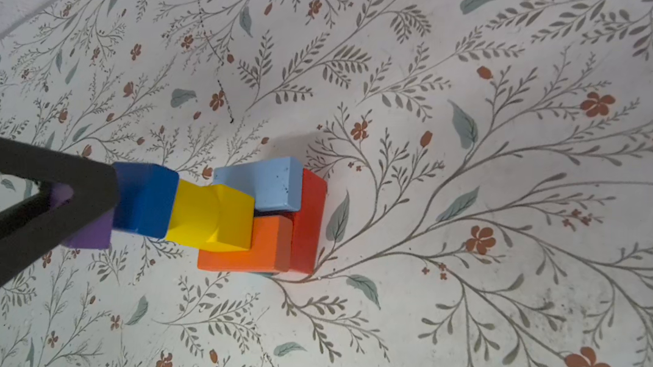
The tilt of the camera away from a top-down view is 34°.
